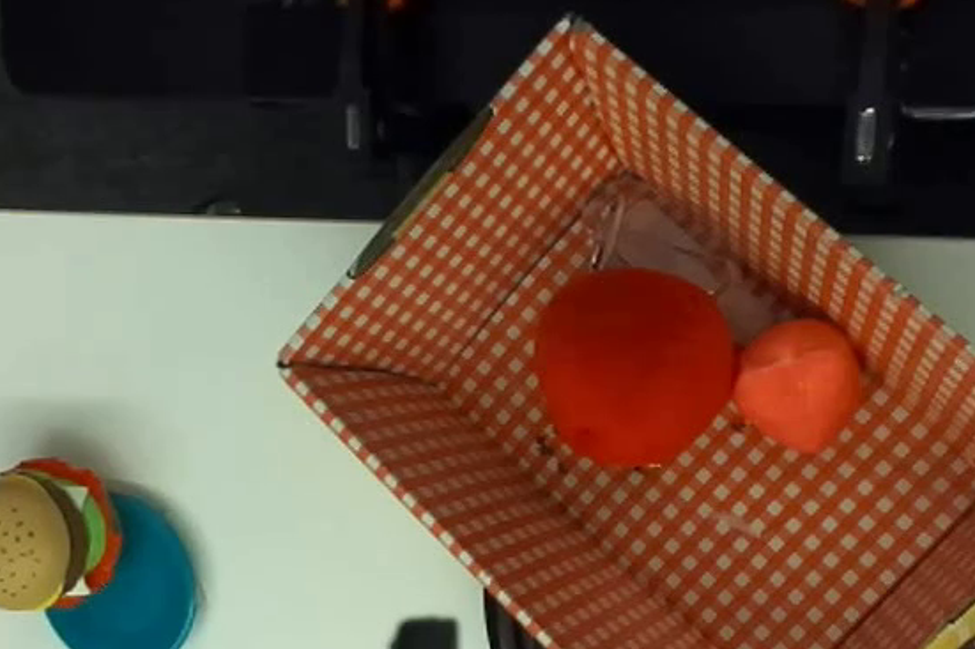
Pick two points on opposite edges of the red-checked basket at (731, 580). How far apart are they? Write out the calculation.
True span ≈ 18.2 cm
Opposite edges: (527, 627), (847, 245)
Span in pixels = sqrt((847 - 527)^2 + (627 - 245)^2) = 498 px
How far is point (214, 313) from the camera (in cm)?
65.9
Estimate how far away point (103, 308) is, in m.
0.677
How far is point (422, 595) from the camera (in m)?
0.655
